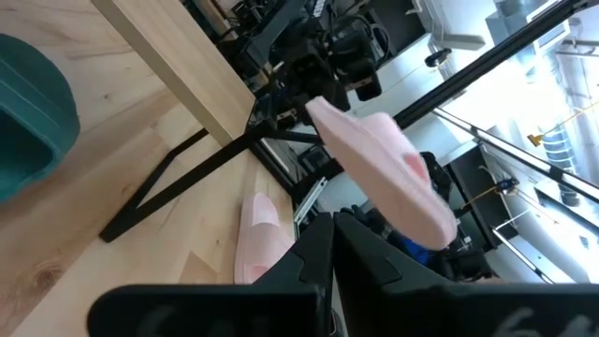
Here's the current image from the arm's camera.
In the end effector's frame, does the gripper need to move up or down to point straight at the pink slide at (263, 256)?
down
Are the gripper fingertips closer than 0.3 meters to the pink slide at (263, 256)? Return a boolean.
false
